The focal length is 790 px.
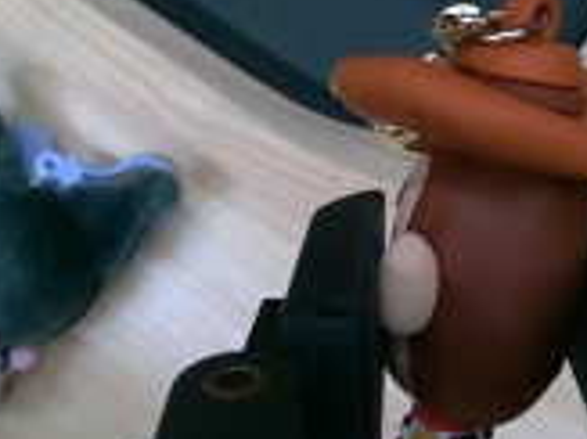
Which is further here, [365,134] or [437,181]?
[365,134]

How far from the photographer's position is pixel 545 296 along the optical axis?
0.085m

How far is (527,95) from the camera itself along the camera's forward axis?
7.8 centimetres

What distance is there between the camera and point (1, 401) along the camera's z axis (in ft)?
1.080

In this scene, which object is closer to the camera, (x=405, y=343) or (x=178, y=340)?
(x=405, y=343)

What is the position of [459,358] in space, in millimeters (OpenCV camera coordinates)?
(19, 16, 86)

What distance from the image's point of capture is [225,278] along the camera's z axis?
0.309 metres

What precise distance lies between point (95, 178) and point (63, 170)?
0.037 ft

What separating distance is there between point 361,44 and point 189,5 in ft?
0.217

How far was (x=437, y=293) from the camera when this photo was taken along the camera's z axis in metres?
0.086

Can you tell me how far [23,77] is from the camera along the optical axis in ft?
1.044

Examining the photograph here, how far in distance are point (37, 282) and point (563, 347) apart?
220 mm

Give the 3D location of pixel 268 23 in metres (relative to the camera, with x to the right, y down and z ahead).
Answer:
(-0.008, -0.073, 0.296)

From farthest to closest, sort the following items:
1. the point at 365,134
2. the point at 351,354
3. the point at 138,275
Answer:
the point at 138,275
the point at 365,134
the point at 351,354

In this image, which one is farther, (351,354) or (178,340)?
(178,340)

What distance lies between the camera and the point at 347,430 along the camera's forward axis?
7.6 cm

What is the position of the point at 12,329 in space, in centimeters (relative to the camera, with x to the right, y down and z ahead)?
(-9.4, 3.8, 28.3)

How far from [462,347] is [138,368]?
0.248m

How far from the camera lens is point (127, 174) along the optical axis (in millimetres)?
295

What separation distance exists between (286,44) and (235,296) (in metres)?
0.097

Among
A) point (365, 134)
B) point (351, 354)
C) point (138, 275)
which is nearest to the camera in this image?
point (351, 354)

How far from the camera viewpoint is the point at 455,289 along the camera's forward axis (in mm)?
85

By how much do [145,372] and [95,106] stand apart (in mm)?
104
